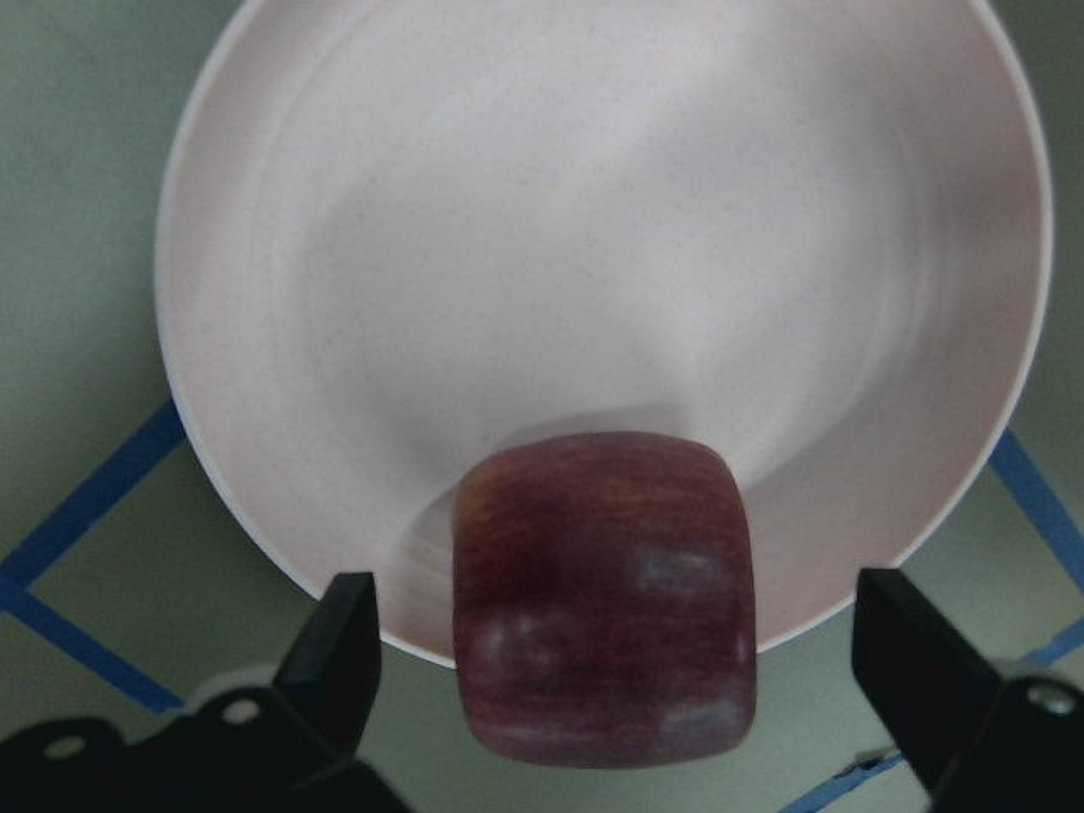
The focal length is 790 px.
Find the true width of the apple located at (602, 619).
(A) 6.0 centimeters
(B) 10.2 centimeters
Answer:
A
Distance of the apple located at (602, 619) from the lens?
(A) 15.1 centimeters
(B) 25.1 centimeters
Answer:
A
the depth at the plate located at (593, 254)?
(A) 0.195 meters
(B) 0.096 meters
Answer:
A
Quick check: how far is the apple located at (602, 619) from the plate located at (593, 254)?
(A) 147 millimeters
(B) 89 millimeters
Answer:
B
